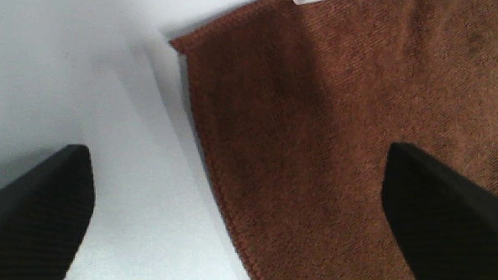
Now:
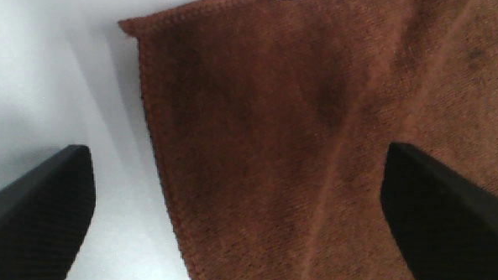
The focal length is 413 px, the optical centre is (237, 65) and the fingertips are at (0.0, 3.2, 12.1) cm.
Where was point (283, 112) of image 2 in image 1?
[310, 107]
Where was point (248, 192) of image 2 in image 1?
[286, 184]
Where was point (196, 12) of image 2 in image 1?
[229, 23]
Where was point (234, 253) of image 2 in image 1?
[280, 242]
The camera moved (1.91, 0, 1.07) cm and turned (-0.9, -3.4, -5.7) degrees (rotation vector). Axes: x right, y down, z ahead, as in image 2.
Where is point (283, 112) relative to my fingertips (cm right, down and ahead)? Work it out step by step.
Match in image 1: (310, 107)
Lens distortion: small
Without the rotation = (310, 107) rotated by (0.9, 3.4, 5.7) degrees = (331, 109)
Shift in x = 331 - 283 = 48 px
Pixels from centre = 331 - 237 = 94 px
Depth = (focal length × move right - pixels from centre × move ahead) / shift = (413 × 1.91 - 94 × 1.07) / 48 = (788.83 - 100.58) / 48 = 688.25 / 48 = 14.3 cm
Right of the camera = (x - centre x) × depth / focal length = (283 - 237) × 14.3 / 413 = 1.6 cm
Down from the camera = (y - centre y) × depth / focal length = (112 - 65) × 14.3 / 413 = 1.6 cm
Offset = (right, down, depth) - fingertips = (1.6, 1.6, 14.3) - (0.0, 3.2, 12.1) = (1.6, -1.6, 2.2) cm
Is that point where the fingertips would close? no
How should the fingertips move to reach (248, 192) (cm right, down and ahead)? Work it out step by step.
Match in image 1: (286, 184)
Lens distortion: small
Without the rotation = (286, 184) rotated by (0.9, 3.4, 5.7) degrees = (299, 183)
Shift in x = 299 - 248 = 51 px
Pixels from centre = 299 - 237 = 62 px
Depth = (focal length × move right - pixels from centre × move ahead) / shift = (413 × 1.91 - 62 × 1.07) / 51 = (788.83 - 66.34) / 51 = 722.49 / 51 = 14.2 cm
Right of the camera = (x - centre x) × depth / focal length = (248 - 237) × 14.2 / 413 = 0.4 cm
Down from the camera = (y - centre y) × depth / focal length = (192 - 65) × 14.2 / 413 = 4.4 cm
Offset = (right, down, depth) - fingertips = (0.4, 4.4, 14.2) - (0.0, 3.2, 12.1) = (0.4, 1.2, 2.1) cm
Is that point where the fingertips would close? no
